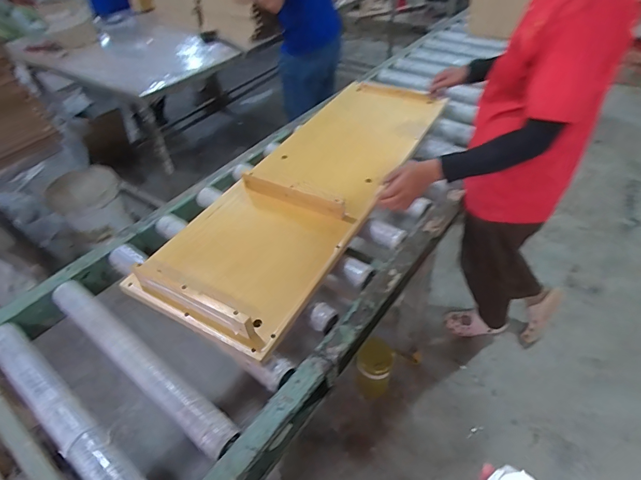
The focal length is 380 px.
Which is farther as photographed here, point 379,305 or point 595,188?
point 595,188

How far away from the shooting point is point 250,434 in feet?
2.121

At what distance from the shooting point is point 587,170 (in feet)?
7.255

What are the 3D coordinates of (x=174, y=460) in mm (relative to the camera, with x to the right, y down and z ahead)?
(-446, 675, 1163)

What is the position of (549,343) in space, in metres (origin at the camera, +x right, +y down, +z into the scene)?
(0.909, 0.412, 1.508)

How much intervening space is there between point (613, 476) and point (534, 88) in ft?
4.209

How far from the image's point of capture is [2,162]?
1.097 meters

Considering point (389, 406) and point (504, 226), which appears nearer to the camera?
point (504, 226)

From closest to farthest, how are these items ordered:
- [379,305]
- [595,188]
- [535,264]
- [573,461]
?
[379,305], [573,461], [535,264], [595,188]

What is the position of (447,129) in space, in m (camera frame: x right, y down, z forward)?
(0.448, -0.393, 1.346)

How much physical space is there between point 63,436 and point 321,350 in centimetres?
46.4

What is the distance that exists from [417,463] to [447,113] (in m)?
1.251

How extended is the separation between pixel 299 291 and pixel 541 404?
3.686ft

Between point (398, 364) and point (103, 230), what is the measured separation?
56.64 inches

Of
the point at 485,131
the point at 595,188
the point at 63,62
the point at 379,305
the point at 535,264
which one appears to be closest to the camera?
the point at 379,305

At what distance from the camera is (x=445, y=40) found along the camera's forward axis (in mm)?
1891

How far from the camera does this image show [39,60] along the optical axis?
4.712 feet

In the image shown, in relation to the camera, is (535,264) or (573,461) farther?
(535,264)

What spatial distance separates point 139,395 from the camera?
1.313 metres

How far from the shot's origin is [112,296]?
4.904ft

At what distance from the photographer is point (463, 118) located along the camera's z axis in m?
1.451

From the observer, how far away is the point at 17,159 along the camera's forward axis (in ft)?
3.680

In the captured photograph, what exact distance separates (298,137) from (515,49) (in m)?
0.660
